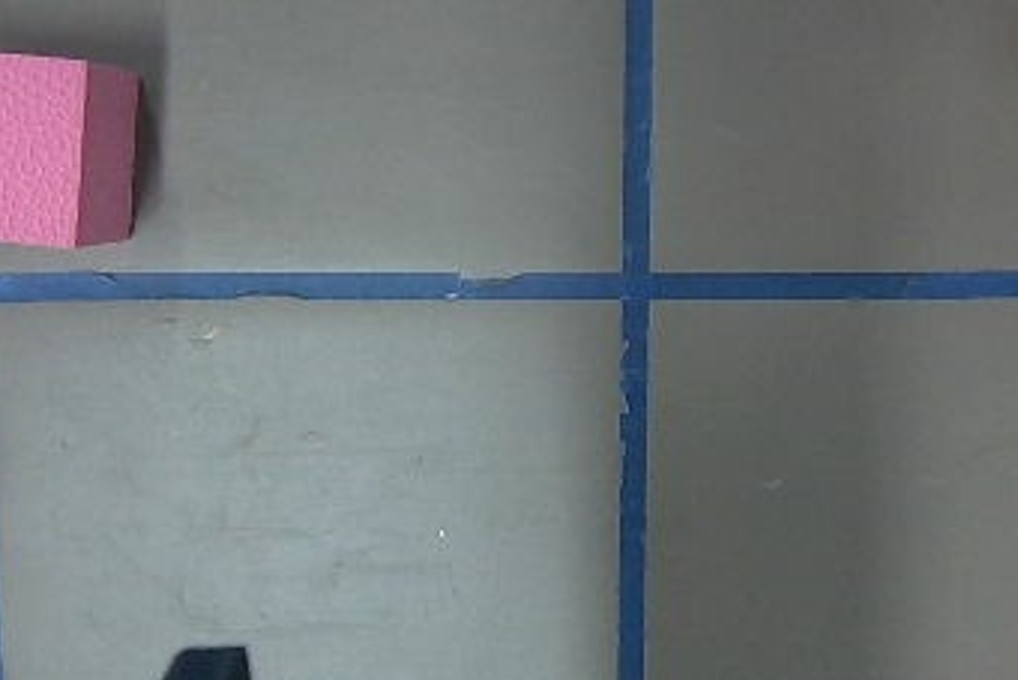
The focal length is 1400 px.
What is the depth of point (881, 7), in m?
0.497
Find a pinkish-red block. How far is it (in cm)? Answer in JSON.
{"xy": [13, 148], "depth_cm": 44.0}
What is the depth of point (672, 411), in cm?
51.5
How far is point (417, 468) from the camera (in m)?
0.516
